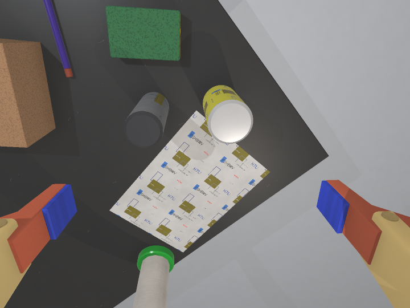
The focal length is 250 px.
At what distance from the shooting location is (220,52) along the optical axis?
42.0 centimetres

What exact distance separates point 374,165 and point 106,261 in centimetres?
165.5

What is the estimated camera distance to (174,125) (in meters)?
0.471

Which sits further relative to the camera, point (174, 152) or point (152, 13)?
point (174, 152)

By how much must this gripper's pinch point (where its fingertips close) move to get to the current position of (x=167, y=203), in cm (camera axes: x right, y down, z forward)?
(-7.9, 9.2, 44.0)

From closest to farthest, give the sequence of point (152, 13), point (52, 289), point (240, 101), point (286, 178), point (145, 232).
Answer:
point (240, 101), point (152, 13), point (286, 178), point (145, 232), point (52, 289)

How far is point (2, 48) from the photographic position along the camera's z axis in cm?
31.5

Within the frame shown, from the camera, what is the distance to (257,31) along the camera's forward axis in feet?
3.909

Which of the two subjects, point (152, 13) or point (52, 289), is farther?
point (52, 289)

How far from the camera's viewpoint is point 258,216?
1688 mm

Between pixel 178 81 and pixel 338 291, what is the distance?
2.430 metres

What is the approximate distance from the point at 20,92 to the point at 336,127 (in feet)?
4.939

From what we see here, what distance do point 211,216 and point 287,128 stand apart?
0.258 meters

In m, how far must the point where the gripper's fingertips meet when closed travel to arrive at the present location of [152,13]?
0.350

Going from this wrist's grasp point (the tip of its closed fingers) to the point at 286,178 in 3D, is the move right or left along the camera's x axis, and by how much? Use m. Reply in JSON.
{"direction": "right", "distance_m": 0.182}

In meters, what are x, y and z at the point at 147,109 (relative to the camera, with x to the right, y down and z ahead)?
(-0.078, -0.060, 0.332)

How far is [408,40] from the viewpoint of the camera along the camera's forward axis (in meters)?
1.259

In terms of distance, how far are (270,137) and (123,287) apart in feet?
1.795

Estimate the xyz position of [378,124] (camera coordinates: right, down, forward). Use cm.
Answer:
(102.9, -17.7, 144.9)

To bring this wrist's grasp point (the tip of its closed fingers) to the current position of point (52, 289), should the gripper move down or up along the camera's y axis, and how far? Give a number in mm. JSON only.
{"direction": "down", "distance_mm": 334}

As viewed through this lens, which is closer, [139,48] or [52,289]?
[139,48]

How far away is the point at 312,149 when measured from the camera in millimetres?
514

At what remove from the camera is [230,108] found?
33.8cm

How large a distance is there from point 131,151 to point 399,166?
5.866 ft

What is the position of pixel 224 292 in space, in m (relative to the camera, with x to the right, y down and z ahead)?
(0.161, 1.130, 2.005)

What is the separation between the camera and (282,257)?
1.874 m

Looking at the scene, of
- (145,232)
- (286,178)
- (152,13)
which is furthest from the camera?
(145,232)
